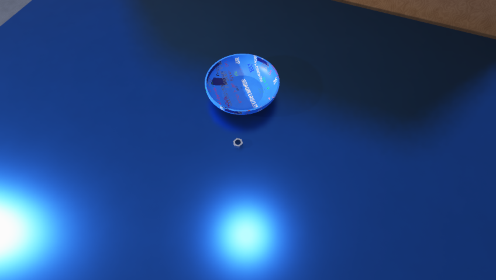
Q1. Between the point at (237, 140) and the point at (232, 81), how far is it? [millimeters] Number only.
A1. 142

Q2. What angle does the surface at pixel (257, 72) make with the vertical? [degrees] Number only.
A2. 57

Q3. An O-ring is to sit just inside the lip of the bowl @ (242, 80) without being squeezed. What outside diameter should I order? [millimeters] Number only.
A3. 140

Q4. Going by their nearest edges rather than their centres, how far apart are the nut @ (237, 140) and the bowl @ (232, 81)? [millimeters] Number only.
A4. 45

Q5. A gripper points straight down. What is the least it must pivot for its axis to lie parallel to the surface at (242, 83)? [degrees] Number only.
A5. 90

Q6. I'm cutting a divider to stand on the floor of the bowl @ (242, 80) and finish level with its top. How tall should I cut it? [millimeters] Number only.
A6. 33

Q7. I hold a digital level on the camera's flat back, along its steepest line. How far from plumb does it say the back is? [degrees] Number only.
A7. 61

